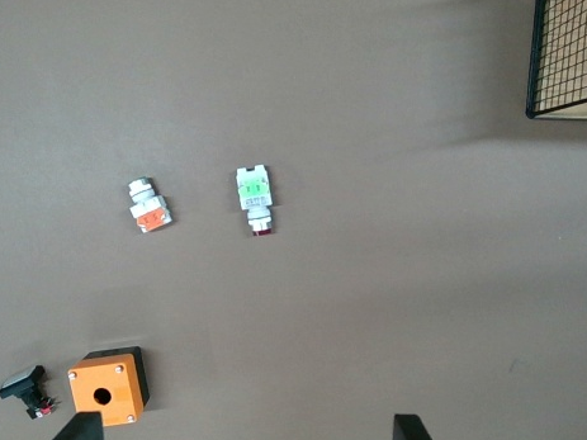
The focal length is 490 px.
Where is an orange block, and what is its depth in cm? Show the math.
Pixel: (107, 381)
Endpoints: (73, 394), (146, 381)
Apparent span = √((146 − 73)² + (394 − 381)²) = 74 px
True span ≈ 9.0 cm
Distance = focal length × true span ÷ apparent span = 490 × 9.0 ÷ 74 = 59.6 cm
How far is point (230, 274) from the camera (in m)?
0.633
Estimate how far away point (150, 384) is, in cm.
65.6
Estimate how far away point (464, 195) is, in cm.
61.8
